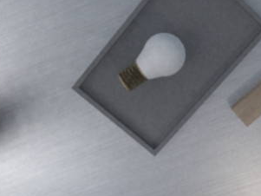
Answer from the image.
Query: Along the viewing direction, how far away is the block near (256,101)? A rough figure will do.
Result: 0.42 m
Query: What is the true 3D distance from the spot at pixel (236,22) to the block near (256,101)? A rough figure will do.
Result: 0.09 m
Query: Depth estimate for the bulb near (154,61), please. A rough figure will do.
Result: 0.40 m
